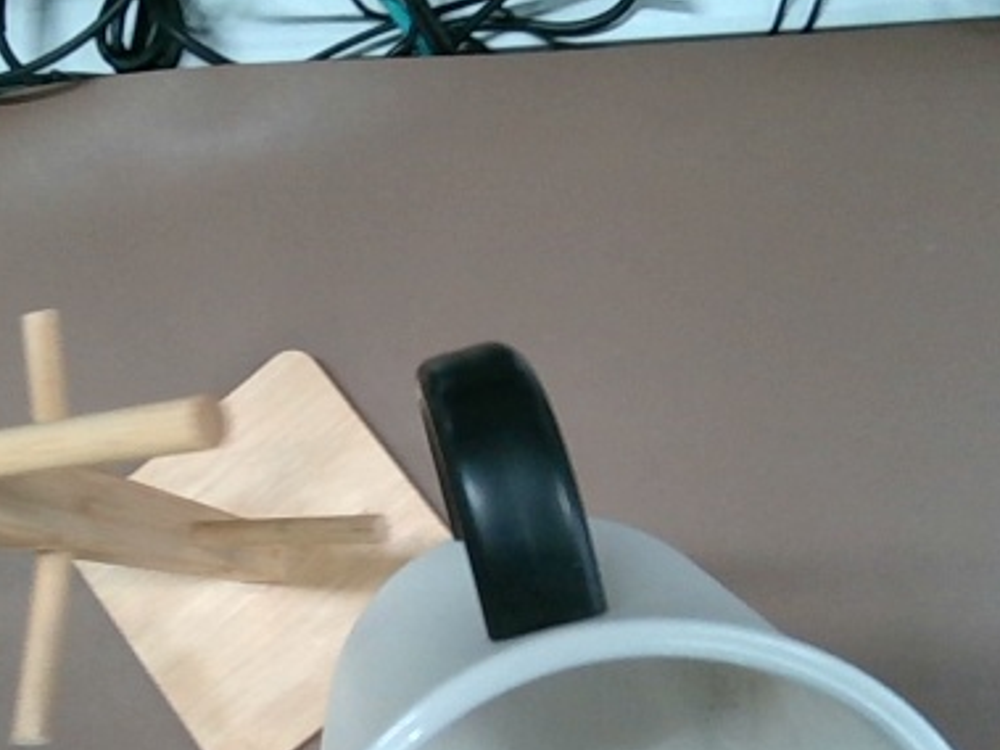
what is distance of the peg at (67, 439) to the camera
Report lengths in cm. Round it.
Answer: About 19 centimeters.
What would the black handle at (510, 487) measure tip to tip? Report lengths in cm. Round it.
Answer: That's around 4 centimeters.
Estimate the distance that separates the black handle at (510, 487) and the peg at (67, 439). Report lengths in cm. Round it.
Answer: Around 10 centimeters.
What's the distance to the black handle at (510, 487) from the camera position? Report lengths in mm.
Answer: Approximately 126 millimeters.
